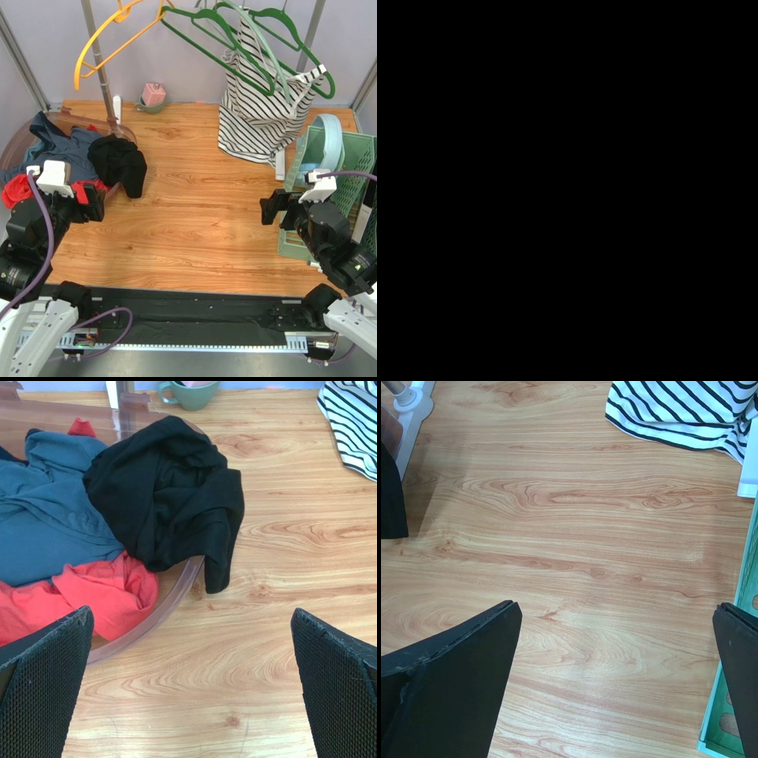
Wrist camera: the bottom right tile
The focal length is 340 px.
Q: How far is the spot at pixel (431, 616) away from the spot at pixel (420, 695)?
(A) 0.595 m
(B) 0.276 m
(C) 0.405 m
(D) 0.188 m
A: C
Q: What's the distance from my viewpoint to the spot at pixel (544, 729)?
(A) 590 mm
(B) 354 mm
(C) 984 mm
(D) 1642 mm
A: B
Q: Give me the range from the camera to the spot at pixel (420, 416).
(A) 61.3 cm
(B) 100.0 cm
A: A
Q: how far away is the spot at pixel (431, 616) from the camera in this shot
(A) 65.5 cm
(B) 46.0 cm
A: B
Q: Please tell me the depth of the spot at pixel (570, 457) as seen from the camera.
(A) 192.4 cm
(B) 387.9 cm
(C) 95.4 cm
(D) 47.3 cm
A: D
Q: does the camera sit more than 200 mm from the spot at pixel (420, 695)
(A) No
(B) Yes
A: A
